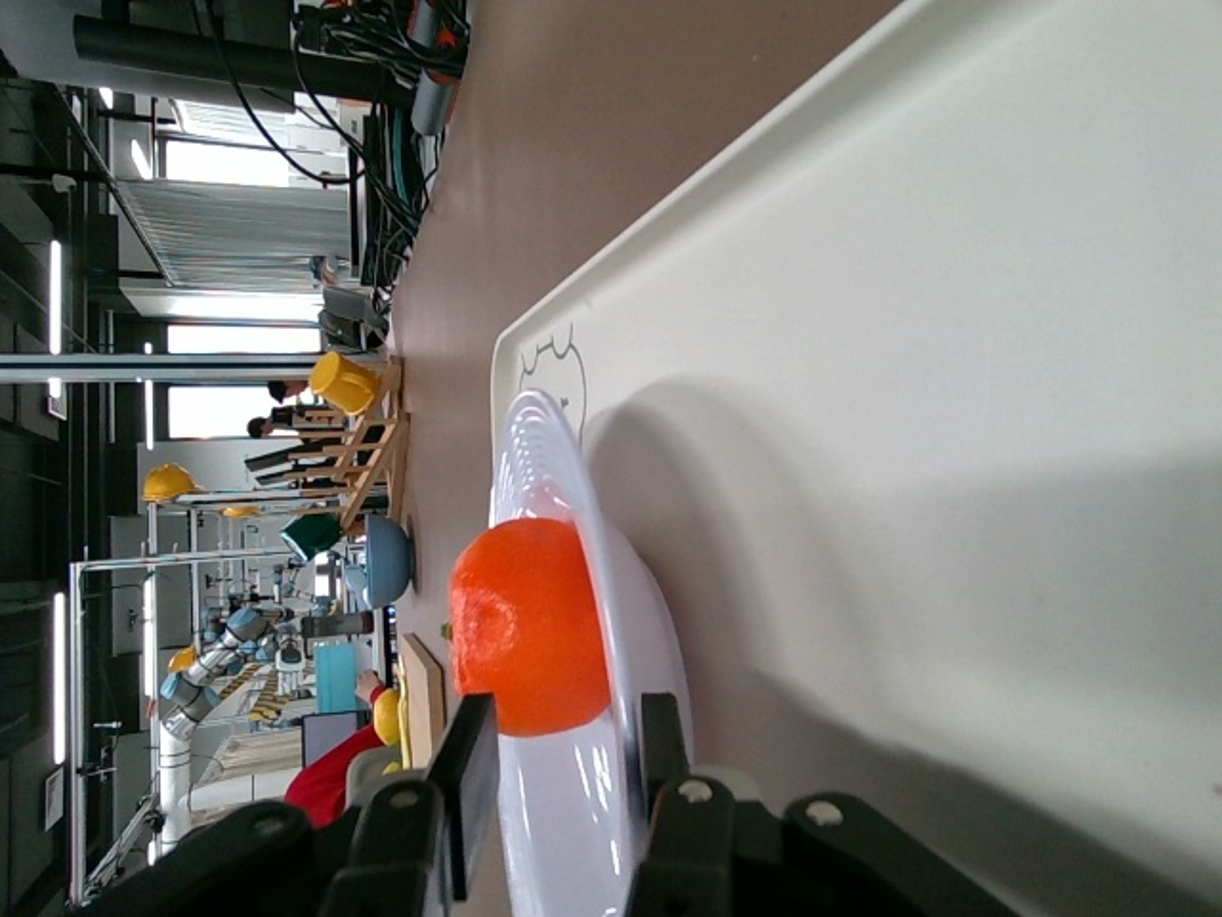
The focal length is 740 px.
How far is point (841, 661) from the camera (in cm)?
15.9
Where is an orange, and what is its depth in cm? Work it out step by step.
Location: (524, 616)
Opposite edges: (506, 522), (539, 734)
Span in the image = √((539 − 506)² + (734 − 522)²) = 215 px
True span ≈ 6.4 cm
Distance from the camera = focal length × true span / span in the image = 740 × 6.4 / 215 = 22.0 cm
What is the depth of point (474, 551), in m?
0.230
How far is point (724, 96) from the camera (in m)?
0.203
